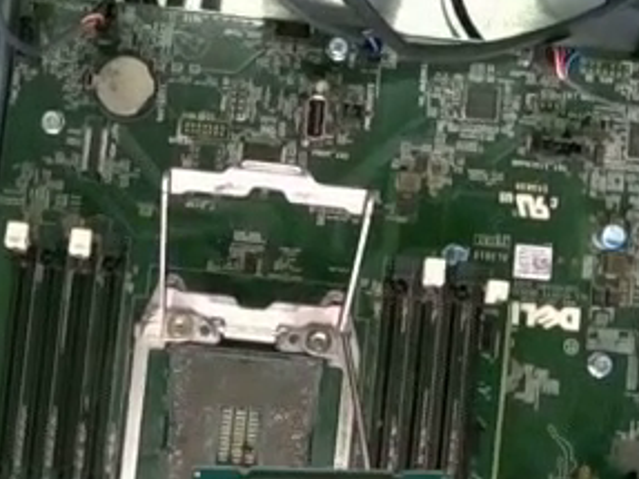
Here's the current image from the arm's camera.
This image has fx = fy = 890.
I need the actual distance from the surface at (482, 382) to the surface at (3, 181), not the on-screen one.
6.9in
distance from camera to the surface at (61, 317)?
11.5in
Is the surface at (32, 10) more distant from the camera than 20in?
No
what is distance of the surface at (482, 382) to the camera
11.9in
